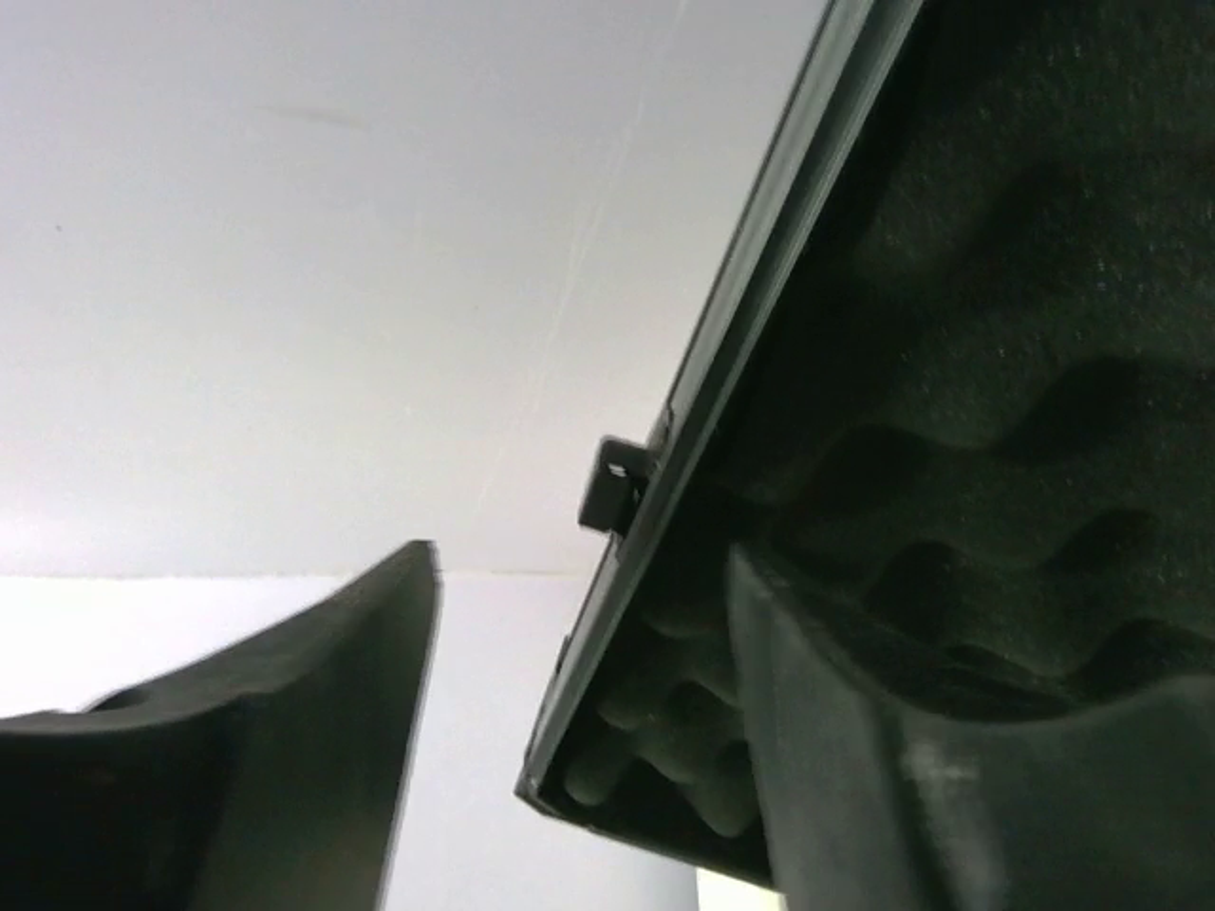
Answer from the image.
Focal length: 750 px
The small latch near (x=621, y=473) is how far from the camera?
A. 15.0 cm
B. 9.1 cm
A
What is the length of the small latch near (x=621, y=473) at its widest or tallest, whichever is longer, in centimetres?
2.0 cm
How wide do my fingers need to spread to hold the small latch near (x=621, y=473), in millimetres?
11 mm
